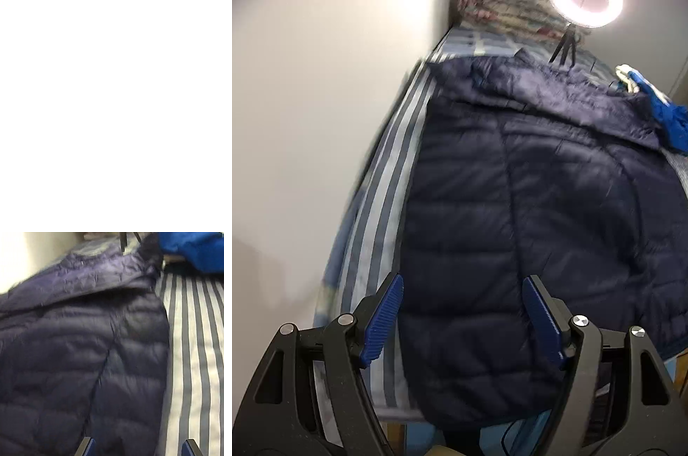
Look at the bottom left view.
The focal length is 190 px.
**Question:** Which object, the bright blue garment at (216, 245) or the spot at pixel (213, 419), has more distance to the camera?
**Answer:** the bright blue garment at (216, 245)

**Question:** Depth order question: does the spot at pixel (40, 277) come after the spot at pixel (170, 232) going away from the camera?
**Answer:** yes

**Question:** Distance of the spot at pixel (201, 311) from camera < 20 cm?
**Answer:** no

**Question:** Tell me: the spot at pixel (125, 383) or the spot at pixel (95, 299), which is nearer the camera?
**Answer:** the spot at pixel (125, 383)

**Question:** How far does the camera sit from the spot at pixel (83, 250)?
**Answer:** about 89.7 cm

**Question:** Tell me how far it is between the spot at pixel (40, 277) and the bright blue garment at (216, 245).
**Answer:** about 52.4 cm

